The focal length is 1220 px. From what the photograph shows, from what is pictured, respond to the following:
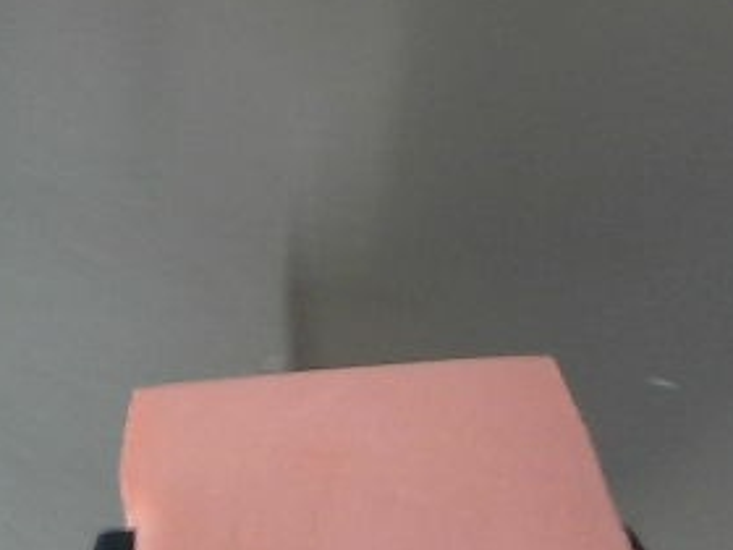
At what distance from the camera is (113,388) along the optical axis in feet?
0.748

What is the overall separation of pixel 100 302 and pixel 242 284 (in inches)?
1.04

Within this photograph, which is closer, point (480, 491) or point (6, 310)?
point (480, 491)

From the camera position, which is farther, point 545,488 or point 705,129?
point 705,129

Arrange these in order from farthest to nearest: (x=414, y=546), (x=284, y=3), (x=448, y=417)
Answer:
1. (x=284, y=3)
2. (x=448, y=417)
3. (x=414, y=546)

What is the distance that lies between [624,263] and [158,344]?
0.087 meters

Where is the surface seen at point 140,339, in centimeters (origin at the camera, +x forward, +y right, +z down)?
(22.6, -4.2, 1.2)

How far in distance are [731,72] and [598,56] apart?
0.024m

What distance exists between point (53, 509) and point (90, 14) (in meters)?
0.094

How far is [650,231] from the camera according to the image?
22.7cm

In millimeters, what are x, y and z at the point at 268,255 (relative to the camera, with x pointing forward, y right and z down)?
(224, -18, -4)

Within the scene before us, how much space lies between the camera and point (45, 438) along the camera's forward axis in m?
0.229

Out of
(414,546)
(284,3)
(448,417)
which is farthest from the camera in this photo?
(284,3)

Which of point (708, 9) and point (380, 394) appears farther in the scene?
point (708, 9)

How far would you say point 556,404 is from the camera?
17.0cm

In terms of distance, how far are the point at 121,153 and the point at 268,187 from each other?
2.8 cm

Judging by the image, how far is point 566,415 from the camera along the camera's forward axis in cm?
16.7

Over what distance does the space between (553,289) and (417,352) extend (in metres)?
0.028

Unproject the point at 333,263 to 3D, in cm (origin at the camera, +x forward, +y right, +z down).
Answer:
(22.5, -0.6, -0.2)

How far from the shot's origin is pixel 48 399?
22.8 centimetres

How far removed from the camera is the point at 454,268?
0.227 m

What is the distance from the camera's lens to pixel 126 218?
0.725 feet

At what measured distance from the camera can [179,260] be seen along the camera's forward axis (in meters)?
0.223
